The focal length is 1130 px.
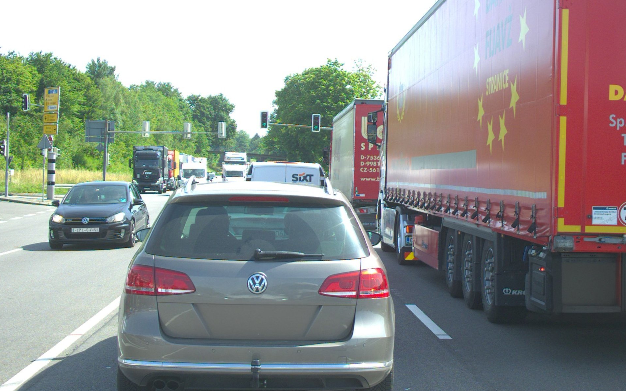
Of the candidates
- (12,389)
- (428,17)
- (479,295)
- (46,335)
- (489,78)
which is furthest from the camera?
(428,17)

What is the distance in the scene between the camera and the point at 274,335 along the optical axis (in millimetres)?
6435

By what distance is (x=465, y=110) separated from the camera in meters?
13.6

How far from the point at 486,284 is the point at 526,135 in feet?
9.16

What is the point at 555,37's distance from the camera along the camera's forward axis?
9094mm

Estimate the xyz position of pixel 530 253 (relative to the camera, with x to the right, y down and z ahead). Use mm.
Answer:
(2169, 579, 11267)

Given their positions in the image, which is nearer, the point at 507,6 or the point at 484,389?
the point at 484,389

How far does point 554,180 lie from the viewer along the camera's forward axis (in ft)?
29.6

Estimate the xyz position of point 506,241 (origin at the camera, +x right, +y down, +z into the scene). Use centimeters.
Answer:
(191, 45, 1112)

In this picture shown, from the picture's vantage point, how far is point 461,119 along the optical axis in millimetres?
14094

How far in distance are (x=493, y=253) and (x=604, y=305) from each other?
342 cm

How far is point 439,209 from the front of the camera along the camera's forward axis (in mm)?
15836

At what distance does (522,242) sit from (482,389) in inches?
131

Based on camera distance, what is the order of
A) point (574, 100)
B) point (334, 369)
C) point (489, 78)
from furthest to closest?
point (489, 78)
point (574, 100)
point (334, 369)

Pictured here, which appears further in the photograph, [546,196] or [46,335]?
[46,335]

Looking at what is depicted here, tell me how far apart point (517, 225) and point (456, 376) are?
229 centimetres

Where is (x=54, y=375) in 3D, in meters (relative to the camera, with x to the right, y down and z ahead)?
(-1.94, 1.34, 8.48)

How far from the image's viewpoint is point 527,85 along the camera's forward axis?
33.4ft

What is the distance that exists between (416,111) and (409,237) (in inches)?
98.7

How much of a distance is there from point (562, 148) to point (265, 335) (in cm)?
348

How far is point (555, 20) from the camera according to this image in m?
9.02

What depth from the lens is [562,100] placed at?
883 centimetres

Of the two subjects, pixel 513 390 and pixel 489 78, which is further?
pixel 489 78
